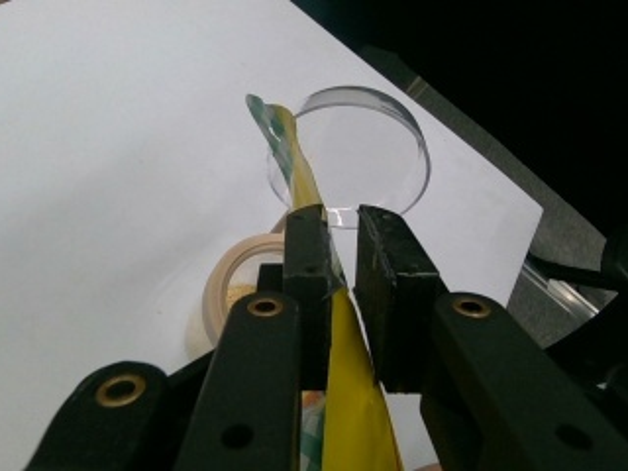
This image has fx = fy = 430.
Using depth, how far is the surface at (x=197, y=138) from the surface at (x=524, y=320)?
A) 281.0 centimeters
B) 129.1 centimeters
B
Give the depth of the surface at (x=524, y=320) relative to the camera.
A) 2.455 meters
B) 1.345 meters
B
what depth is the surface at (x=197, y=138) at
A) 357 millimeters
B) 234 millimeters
A
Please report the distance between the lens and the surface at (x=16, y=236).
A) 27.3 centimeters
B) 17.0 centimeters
A
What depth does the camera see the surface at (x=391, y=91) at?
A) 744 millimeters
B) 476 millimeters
B
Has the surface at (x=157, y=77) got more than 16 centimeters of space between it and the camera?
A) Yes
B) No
A
